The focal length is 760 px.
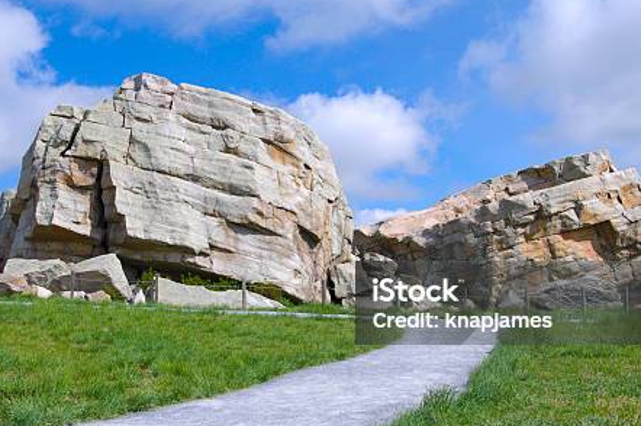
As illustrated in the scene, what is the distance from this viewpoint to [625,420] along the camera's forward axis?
803 centimetres

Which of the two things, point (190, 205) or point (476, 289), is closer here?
point (190, 205)

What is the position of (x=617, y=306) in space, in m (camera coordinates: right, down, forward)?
(15.63, 4.93, 41.34)

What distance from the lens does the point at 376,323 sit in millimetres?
24565

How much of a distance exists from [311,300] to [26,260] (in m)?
18.6

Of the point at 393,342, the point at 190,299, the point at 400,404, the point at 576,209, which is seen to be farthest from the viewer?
the point at 576,209

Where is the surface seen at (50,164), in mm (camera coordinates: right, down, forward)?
(-16702, -3000, 46186)

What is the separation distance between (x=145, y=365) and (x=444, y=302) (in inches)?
1164

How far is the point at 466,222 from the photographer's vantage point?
60067 mm

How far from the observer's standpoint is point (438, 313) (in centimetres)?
3017

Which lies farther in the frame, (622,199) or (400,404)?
(622,199)

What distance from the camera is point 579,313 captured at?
27744 millimetres

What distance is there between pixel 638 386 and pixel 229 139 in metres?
41.8

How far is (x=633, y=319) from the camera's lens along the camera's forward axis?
23620 mm

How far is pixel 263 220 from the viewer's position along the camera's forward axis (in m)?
49.7

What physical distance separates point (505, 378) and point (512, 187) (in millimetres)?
53484

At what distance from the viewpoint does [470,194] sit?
65667 mm

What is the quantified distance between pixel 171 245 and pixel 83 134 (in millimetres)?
9152

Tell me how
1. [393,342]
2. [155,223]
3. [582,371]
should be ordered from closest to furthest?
[582,371] < [393,342] < [155,223]

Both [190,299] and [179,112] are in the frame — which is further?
[179,112]

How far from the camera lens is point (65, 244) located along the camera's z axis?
1837 inches

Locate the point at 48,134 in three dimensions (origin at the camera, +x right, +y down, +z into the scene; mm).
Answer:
(-17392, -5057, 47813)

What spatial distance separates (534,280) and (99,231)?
30.5 meters
